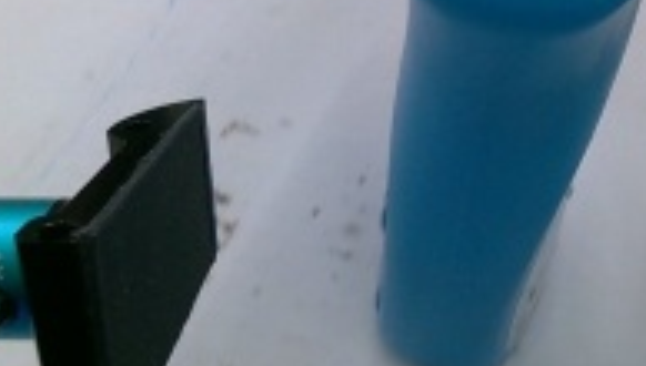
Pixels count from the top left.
For this image, determine the depth of the bottle @ (521, 48).
0.122 m.
From where this photo was taken, how far away is point (401, 201)?
0.171 m.
Of point (301, 34) and point (621, 307), which lies nearer to the camera?
Point (621, 307).
What's farther from the viewpoint: point (24, 124) or point (497, 124)?
Point (24, 124).
Judging from the image, how far is the bottle @ (521, 48) from point (124, 144)?
0.068 m.
How far from the camera would you say point (561, 94) is?
0.131 m.
Tell me the distance between the camera and point (124, 144).
0.094 m.
Distance from point (401, 201) to point (497, 124)?
0.040 m.
